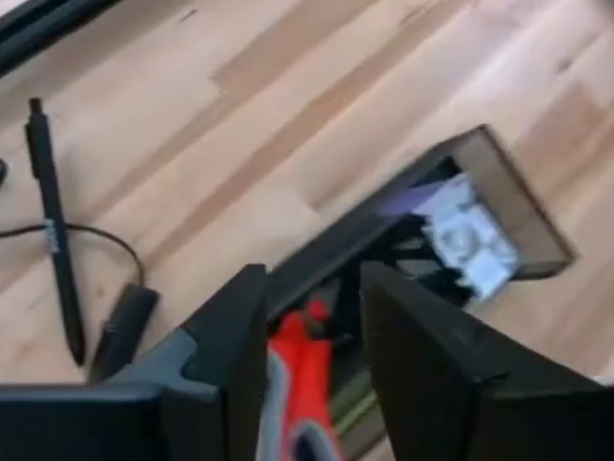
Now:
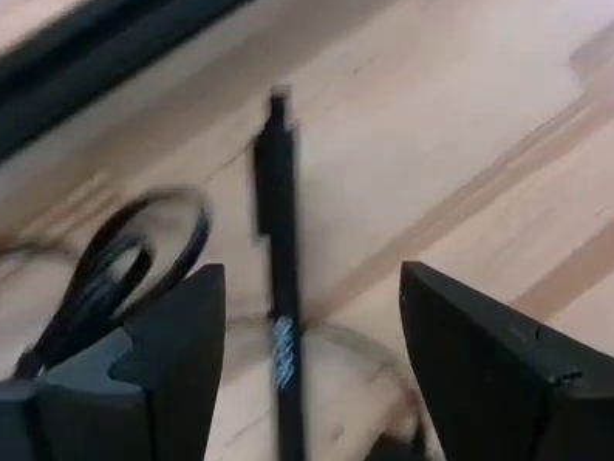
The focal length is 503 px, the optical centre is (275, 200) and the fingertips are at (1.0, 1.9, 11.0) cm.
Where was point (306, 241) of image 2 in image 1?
[65, 182]
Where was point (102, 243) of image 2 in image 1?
out of view
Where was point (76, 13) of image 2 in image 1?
out of view
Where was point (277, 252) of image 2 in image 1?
[45, 187]
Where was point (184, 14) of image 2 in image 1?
out of view
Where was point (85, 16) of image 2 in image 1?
out of view
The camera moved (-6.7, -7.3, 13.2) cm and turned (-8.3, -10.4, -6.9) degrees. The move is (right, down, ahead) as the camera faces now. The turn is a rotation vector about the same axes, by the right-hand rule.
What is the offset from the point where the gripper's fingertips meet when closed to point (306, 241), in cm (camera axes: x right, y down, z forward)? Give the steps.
Same point in image 1: (65, 182)
Lens distortion: small
Without the rotation = (65, 182) rotated by (8.3, 10.4, 6.9) degrees = (171, 92)
Shift in y = 92 - 241 = -149 px
Pixels from centre = 92 - 200 = -108 px
Depth = (focal length * move down - pixels from centre * move ahead) / shift = (503 * (-7.3) - (-108) * 13.2) / (-149) = (-3671.9 - (-1425.6)) / (-149) = -2246.3 / (-149) = 15.1 cm
Right of the camera = (x - centre x) * depth / focal length = (306 - 275) * 15.1 / 503 = 0.9 cm
Down from the camera = (y - centre y) * depth / focal length = (241 - 200) * 15.1 / 503 = 1.2 cm
Offset = (right, down, depth) - fingertips = (0.9, 1.2, 15.1) - (1.0, 1.9, 11.0) = (-0.1, -0.7, 4.1) cm
Would the fingertips close on that exact spot? no
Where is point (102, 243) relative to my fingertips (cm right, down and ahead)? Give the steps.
Same point in image 1: out of view, so can't triangulate
Depth ≈ 14.0 cm
Right of the camera = (x - centre x) * depth / focal length = (102 - 275) * 14.0 / 503 = -4.8 cm
Down from the camera = (y - centre y) * depth / focal length = (243 - 200) * 14.0 / 503 = 1.2 cm
Offset = (right, down, depth) - fingertips = (-4.8, 1.2, 14.0) - (1.0, 1.9, 11.0) = (-5.8, -0.7, 3.0) cm
Would the fingertips close on that exact spot? no
